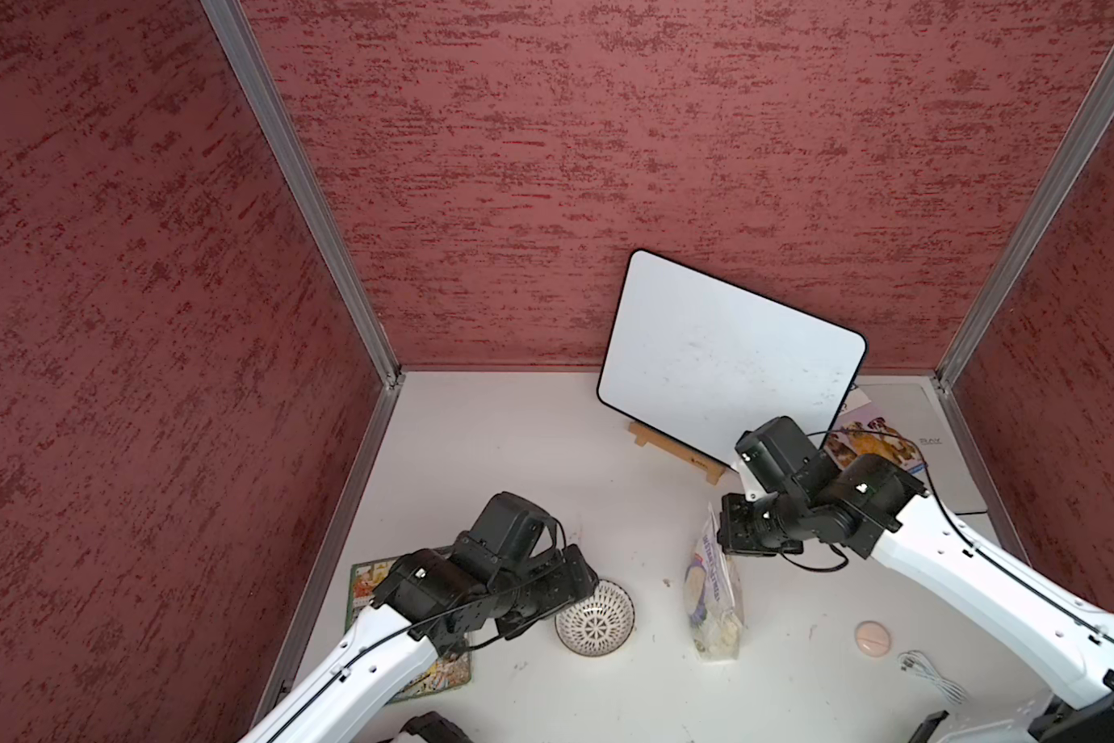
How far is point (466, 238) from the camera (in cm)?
103.5
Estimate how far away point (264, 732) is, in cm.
42.5
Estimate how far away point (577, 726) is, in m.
0.806
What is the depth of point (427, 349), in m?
1.234
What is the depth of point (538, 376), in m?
1.246
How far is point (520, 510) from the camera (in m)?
0.561
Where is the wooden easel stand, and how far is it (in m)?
(644, 436), 1.073 m
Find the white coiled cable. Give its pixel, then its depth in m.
(918, 662), 0.843 m
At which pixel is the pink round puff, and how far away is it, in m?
(873, 638), 0.865 m
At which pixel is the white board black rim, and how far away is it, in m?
(705, 361), 0.977 m
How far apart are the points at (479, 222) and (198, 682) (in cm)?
77.8
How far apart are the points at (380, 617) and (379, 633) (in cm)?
1.7
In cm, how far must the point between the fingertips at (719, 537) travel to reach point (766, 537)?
12.8
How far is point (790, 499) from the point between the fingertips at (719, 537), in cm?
18.4
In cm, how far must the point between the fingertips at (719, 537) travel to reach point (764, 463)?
20.6
